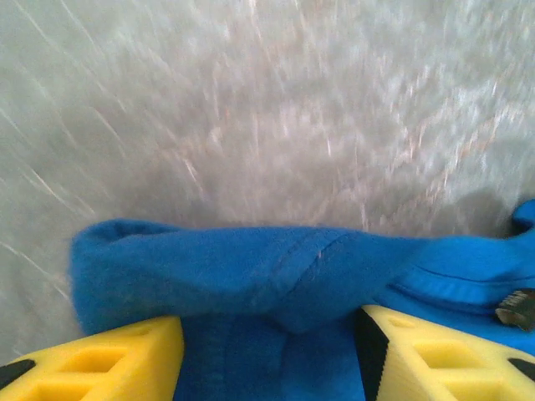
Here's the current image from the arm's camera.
> Homework: in the wrist camera image, how far above or below the gripper axis is the fabric @ (264, 298)?
up by 0.009 m
> So if I just push forward from here, do I pass within 0.04 m of the black tag @ (515, 311)? Write 1 for yes and 0 for no.
0
> Measured only along the gripper's pointing direction, how far away from the fingertips is the black tag @ (515, 311)?
approximately 0.014 m
> sideways offset the fabric @ (264, 298) vs gripper
left by 0.001 m
